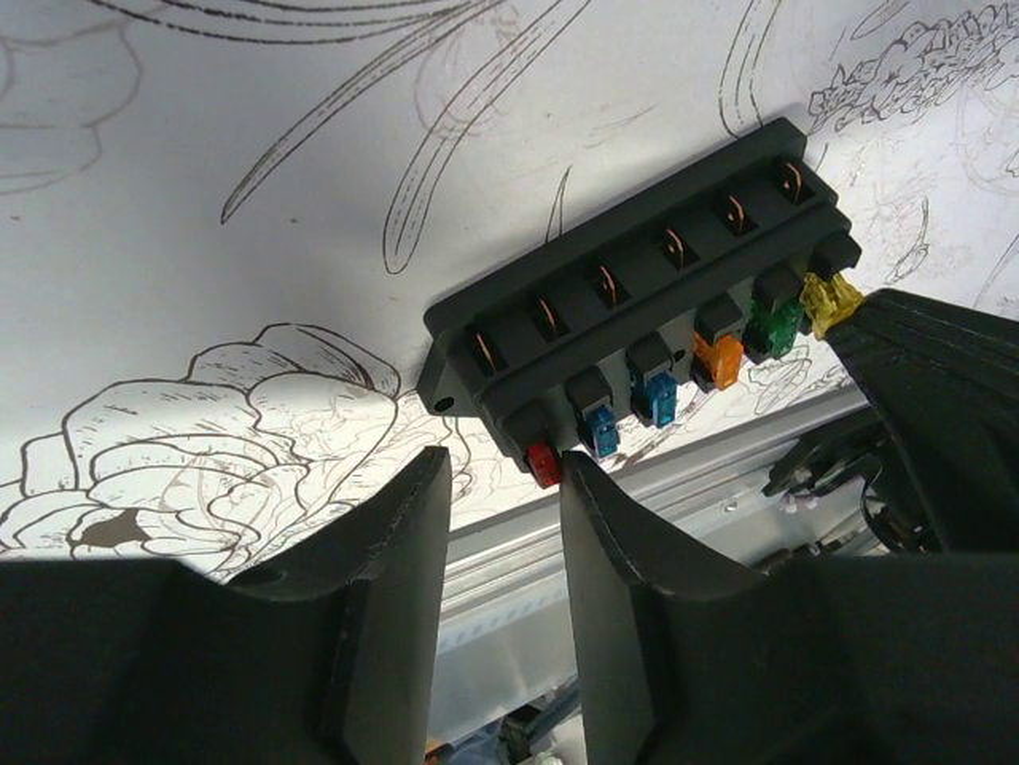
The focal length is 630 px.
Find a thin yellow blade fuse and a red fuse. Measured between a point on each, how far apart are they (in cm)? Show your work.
Thin yellow blade fuse: pixel (833, 302), depth ~ 14.0 cm
Red fuse: pixel (543, 458), depth ~ 13.5 cm
Gap across the image ~ 7.4 cm
Depth gap = 14.0 - 13.5 = 0.5 cm
Straight-line distance = sqrt(gap across the image**2 + depth gap**2) = sqrt(7.4**2 + 0.5**2) = 7.4 cm
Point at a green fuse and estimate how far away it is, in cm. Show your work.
Position in the image: (776, 327)
Edge pixels: (749, 328), (796, 328)
Span in pixels = 796 - 749 = 47 px
Actual span ~ 1.1 cm
Depth = focal length * actual span / span in pixels = 630 * 1.1 / 47 = 14.7 cm
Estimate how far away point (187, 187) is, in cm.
9.0
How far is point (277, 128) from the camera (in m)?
0.090
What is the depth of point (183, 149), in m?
0.086
